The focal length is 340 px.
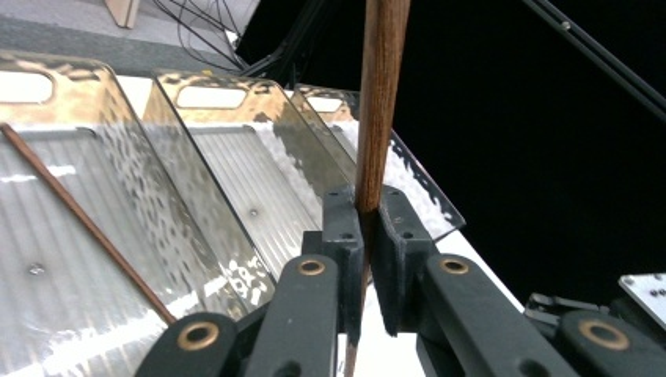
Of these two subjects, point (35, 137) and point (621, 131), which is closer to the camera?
point (35, 137)

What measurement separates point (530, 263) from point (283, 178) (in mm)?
1070

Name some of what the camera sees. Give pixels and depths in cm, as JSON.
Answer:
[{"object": "wooden chopstick", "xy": [379, 101], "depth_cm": 7.5}]

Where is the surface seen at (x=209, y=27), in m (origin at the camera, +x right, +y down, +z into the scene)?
(-0.700, -0.919, 1.928)

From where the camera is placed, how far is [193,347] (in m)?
0.053

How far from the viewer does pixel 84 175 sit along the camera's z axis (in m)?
0.287

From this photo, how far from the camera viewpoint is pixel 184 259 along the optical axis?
25.2 centimetres

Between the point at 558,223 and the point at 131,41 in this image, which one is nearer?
the point at 558,223

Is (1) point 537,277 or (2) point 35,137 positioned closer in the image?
(2) point 35,137

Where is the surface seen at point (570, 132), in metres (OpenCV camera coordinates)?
(0.714, -0.169, 1.014)

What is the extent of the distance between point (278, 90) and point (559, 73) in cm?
96.5

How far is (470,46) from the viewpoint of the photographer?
1126mm

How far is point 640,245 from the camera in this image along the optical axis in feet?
3.202

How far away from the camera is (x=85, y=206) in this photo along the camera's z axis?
27.2 cm

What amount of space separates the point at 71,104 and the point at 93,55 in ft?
4.259

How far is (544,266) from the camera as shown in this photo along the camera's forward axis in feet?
3.726

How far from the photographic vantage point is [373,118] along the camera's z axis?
3.05 inches

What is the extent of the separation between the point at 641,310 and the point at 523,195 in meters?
0.958
